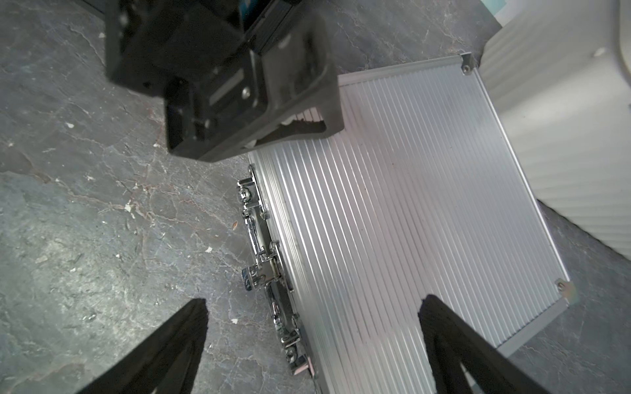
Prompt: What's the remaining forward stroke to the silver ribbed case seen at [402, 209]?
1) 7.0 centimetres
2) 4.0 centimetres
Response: 1

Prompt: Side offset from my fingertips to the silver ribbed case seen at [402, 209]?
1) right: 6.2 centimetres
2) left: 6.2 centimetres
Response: 1

